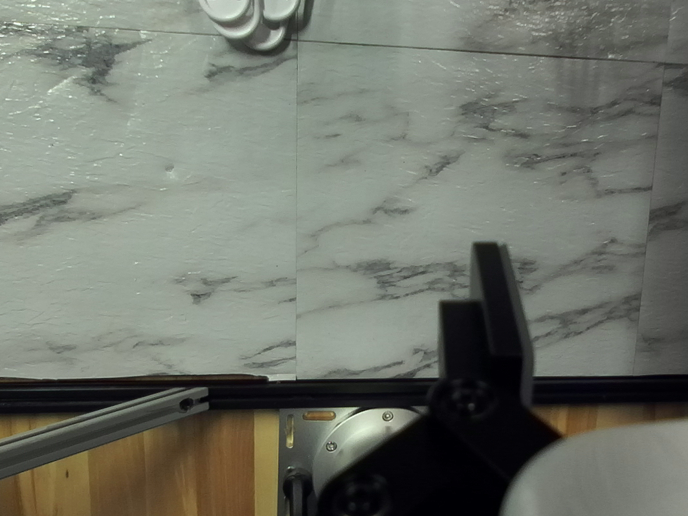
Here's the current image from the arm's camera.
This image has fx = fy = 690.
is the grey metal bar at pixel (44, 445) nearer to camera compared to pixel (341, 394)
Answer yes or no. yes
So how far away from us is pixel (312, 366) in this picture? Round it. Relative to the camera, pixel (312, 366) sits at a depth of 24 inches.
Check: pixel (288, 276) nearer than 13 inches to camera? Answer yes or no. no
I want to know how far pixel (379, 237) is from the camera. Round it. Pixel (379, 237) appears at a camera distance of 23 inches.
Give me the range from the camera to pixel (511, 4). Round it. In this image, the depth of pixel (511, 4) is roughly 22 inches.
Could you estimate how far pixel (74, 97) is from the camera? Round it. Pixel (74, 97) lies at roughly 22 inches from the camera.
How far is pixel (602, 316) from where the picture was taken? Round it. The distance between the lens and pixel (602, 316) is 24 inches.
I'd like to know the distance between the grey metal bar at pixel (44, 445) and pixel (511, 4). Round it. The estimated distance from pixel (511, 4) to the grey metal bar at pixel (44, 445) is 19 inches.
